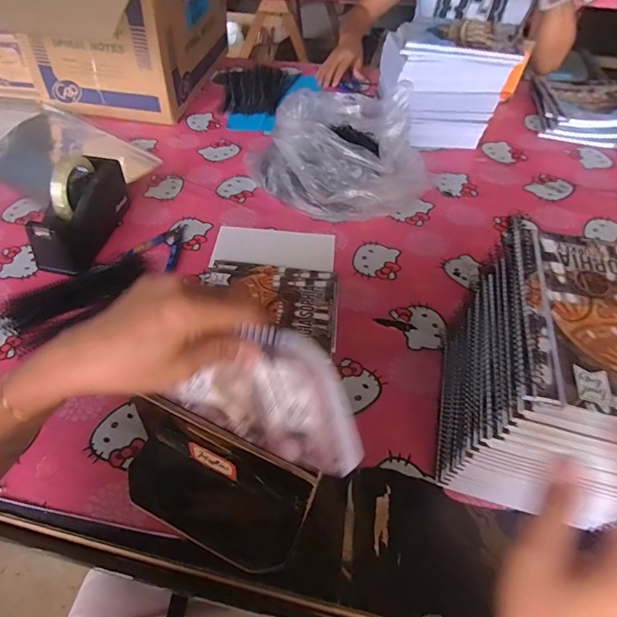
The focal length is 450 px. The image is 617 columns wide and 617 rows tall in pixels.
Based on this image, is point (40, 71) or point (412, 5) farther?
point (412, 5)

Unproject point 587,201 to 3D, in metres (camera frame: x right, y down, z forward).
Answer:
(0.492, -0.191, 0.901)

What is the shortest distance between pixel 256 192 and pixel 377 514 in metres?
0.599

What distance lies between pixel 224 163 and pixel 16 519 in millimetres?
726

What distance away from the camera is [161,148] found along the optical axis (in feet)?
3.102

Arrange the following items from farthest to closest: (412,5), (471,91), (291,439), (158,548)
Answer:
1. (412,5)
2. (471,91)
3. (158,548)
4. (291,439)

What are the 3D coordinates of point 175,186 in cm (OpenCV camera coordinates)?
(-26.8, -23.7, 85.1)

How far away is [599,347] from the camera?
1.241 ft

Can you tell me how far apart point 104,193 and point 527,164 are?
0.818 metres

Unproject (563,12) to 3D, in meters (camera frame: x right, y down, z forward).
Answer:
(0.594, -0.707, 1.204)

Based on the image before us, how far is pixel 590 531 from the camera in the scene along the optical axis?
0.849 feet

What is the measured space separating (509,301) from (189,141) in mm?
777

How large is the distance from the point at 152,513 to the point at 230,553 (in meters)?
0.095

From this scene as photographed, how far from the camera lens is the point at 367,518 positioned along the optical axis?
478 mm

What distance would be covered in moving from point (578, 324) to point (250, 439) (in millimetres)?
285

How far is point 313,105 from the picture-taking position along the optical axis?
0.842 metres

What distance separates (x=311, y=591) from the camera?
43.1 cm

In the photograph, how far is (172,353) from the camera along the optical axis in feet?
0.898

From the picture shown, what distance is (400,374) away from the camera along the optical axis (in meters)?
0.604

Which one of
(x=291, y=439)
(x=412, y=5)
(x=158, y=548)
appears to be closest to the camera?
(x=291, y=439)

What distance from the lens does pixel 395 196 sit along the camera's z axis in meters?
0.747

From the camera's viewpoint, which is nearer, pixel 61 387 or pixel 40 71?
pixel 61 387
